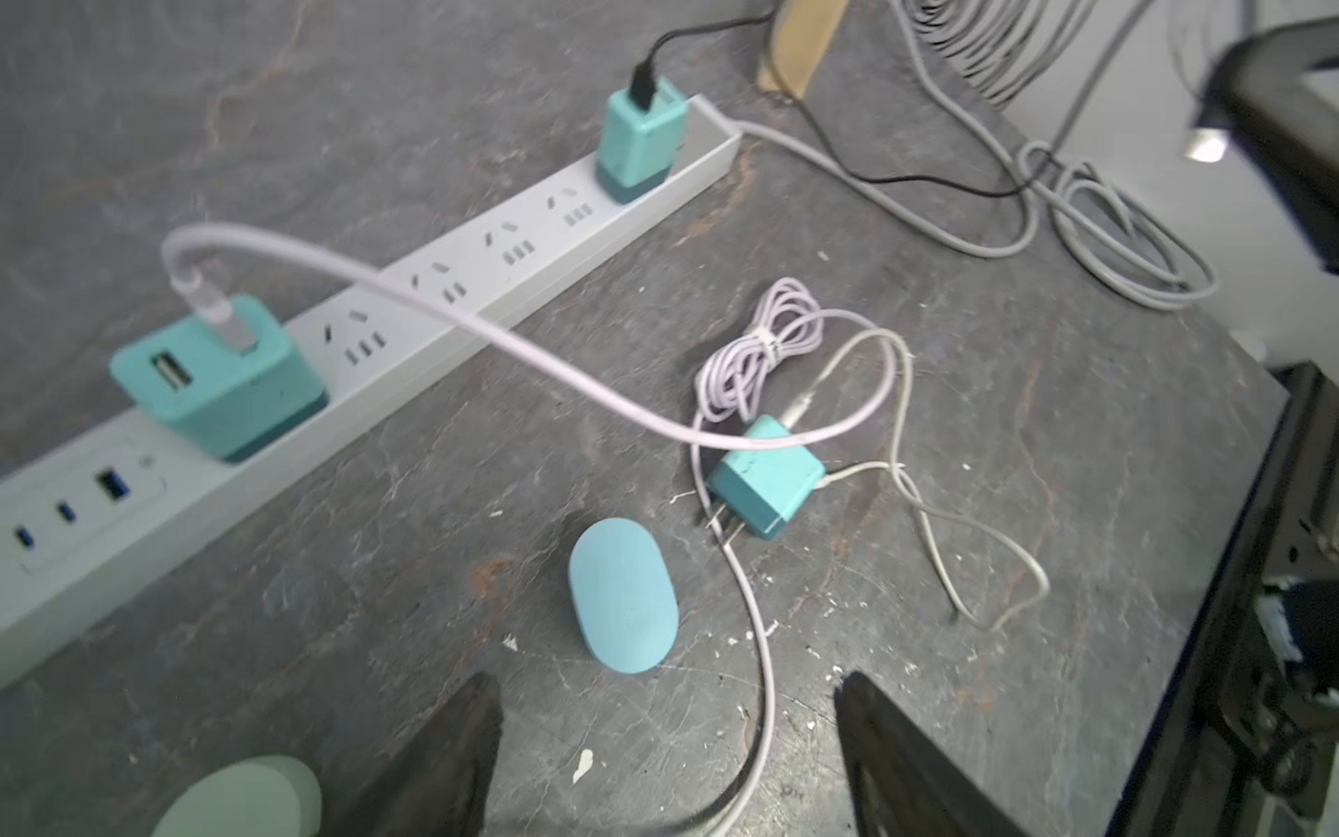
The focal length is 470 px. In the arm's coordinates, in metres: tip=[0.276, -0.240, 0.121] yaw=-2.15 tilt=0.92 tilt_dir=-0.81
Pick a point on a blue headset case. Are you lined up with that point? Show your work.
Blue headset case: at (623, 593)
Where the gripper would land if it went straight down: (585, 666)
Offset right in the image ~ 0.010 m
Offset up in the image ~ 0.026 m
Image right, in the arm's axes = (cos(yaw), sin(yaw)) = (cos(-2.15), sin(-2.15)) = (-0.547, -0.837)
Image up, in the arm's axes = (-sin(yaw), cos(yaw)) = (0.837, -0.547)
Move = offset right * image right + offset up * image up = 0.010 * (-0.547, -0.837) + 0.026 * (0.837, -0.547) = (0.016, -0.023) m
Target = tip + move = (0.276, -0.240) + (0.016, -0.023) = (0.292, -0.263) m
Distance to move = sqrt(0.016**2 + (-0.023)**2) = 0.028 m
Lined up (within 0.02 m)? 0.028 >= 0.02, so no
